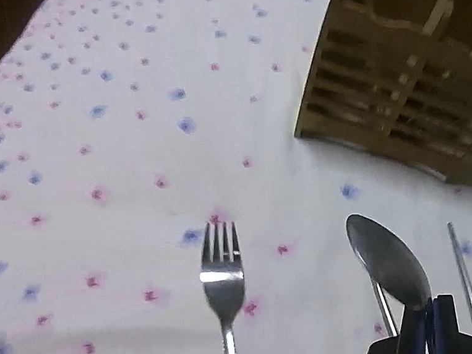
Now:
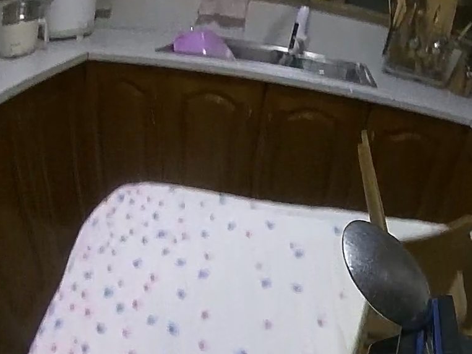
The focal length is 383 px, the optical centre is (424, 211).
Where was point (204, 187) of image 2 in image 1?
hidden
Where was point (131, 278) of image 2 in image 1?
[73, 41]
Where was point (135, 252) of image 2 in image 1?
[83, 21]
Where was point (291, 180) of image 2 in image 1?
hidden
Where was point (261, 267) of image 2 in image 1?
[218, 22]
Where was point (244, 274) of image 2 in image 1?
[197, 28]
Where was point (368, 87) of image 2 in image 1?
out of view
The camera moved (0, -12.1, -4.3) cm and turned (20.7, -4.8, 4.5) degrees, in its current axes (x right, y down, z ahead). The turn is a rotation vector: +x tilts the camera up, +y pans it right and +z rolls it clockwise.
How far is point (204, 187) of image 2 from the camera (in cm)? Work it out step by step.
Match in image 1: hidden, so can't triangulate
Depth ≈ 120.1 cm
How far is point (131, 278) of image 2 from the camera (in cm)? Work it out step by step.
Match in image 1: (73, 41)
Lens distortion: too large to triangulate
Depth ≈ 33.4 cm
